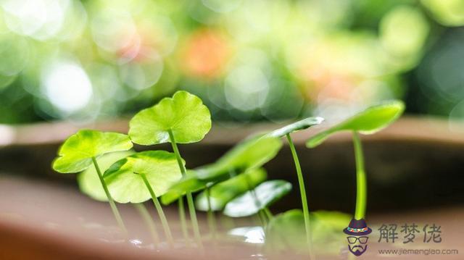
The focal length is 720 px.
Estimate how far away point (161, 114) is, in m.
0.28
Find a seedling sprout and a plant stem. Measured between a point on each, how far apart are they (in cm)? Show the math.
Seedling sprout: at (174, 130), depth ≈ 29.3 cm
Plant stem: at (188, 195), depth ≈ 29.1 cm
Offset in the image plane ≈ 2.7 cm
Depth offset = 29.3 - 29.1 = 0.2 cm
Distance = sqrt(offset in the image plane^2 + depth offset^2) = sqrt(2.7^2 + 0.2^2) = 2.7 cm
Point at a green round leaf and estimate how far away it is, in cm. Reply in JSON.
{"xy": [226, 166], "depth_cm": 25.9}
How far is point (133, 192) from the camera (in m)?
0.30
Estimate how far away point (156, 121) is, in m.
0.28
